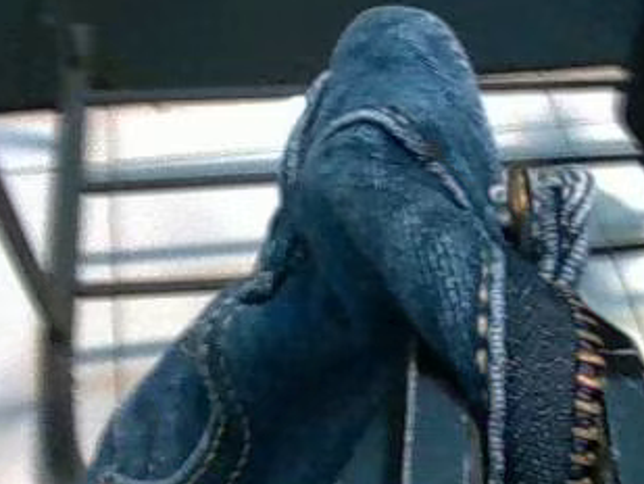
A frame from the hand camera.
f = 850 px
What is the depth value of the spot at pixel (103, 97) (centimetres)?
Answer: 90.4
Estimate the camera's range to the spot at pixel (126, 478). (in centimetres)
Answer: 13.3
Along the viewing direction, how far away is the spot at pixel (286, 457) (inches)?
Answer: 4.7
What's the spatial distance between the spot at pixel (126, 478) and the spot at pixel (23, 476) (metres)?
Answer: 0.700
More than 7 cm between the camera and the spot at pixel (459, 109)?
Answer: Yes
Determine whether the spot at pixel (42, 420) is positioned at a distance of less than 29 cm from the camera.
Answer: No
